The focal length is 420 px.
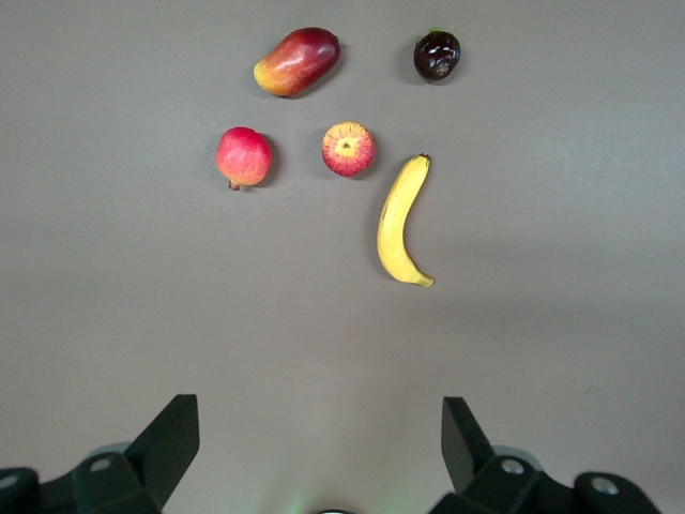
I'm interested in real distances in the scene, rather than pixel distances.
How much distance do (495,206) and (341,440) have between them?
0.453 metres

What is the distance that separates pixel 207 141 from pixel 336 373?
16.28 inches

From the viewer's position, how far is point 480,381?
660mm

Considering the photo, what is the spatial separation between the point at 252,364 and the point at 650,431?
2.125 feet

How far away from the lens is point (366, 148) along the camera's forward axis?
552mm

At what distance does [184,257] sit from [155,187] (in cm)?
11.6

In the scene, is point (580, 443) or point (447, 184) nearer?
point (447, 184)

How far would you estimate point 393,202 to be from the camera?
584 millimetres

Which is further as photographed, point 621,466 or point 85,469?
point 621,466

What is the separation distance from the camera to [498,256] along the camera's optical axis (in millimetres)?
623

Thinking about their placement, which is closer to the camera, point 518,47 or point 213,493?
point 518,47

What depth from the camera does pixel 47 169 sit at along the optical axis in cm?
64.6

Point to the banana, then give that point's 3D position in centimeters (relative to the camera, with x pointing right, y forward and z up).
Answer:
(400, 221), at (7.8, 59.1, 5.8)

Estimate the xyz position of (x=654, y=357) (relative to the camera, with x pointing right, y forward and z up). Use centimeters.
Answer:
(47.6, 63.4, -14.7)

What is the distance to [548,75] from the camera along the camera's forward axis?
1.879 ft

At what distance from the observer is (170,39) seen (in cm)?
59.9

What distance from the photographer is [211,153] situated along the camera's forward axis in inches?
24.60

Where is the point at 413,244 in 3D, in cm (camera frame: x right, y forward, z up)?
(10.2, 62.9, 2.6)
